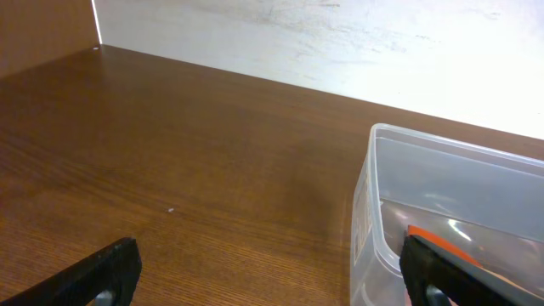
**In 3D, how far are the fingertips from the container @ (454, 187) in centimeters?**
roughly 31.6 cm

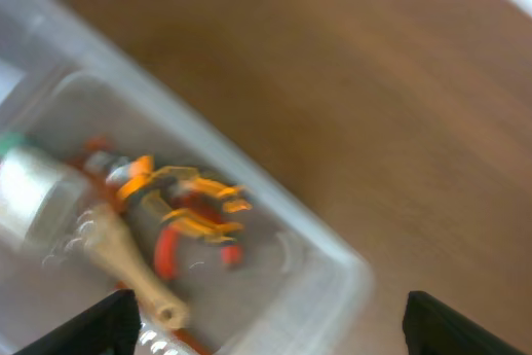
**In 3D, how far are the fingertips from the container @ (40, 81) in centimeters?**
roughly 32.3 cm

